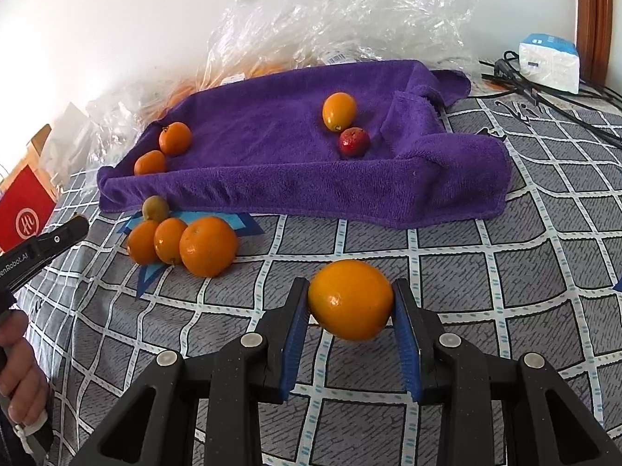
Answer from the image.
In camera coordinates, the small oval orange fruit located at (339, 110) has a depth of 23.9 centimetres.
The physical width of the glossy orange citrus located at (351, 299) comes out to 3.4 centimetres.
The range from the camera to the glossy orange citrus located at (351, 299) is 10.0 centimetres.
